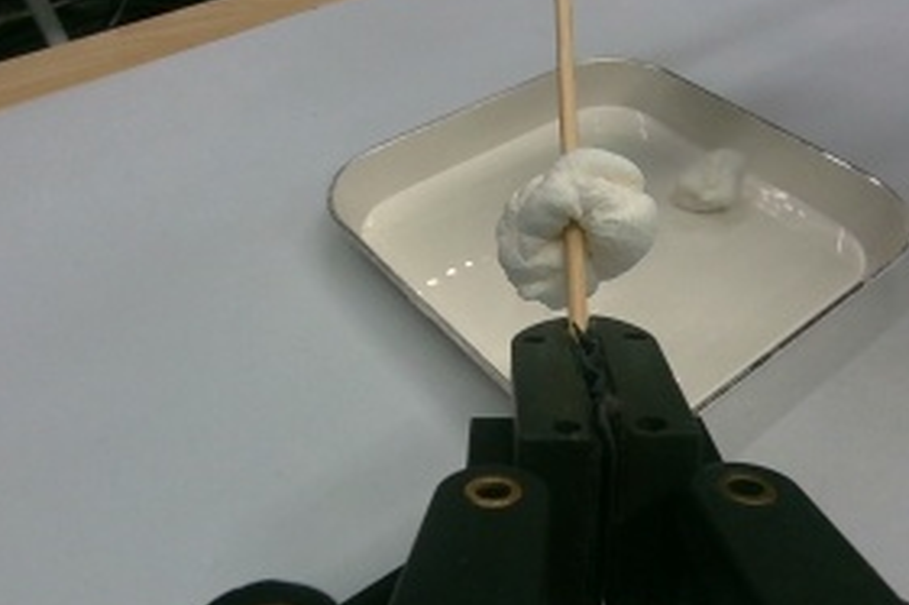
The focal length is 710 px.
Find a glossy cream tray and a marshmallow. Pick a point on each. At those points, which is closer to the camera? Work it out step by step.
Glossy cream tray: at (752, 266), depth ≈ 23.3 cm
Marshmallow: at (710, 182), depth ≈ 25.7 cm
Depths: 23.3 < 25.7
Answer: glossy cream tray
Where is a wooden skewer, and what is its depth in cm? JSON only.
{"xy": [574, 237], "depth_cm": 14.3}
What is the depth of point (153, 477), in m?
0.19
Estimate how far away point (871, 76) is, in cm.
31.1
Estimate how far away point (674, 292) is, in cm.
22.6
